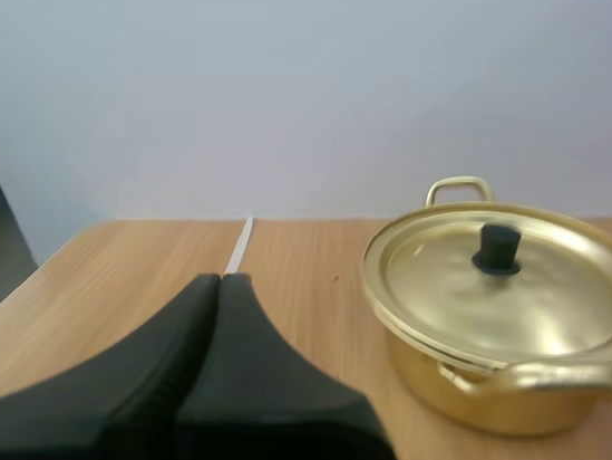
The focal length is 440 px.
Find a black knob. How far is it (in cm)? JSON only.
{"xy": [494, 258], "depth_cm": 26.2}
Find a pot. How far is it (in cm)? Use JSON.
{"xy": [498, 297], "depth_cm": 24.7}
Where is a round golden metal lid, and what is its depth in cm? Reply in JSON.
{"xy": [555, 305], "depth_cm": 23.8}
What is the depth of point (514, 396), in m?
0.217
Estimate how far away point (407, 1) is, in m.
0.393
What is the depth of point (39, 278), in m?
0.457
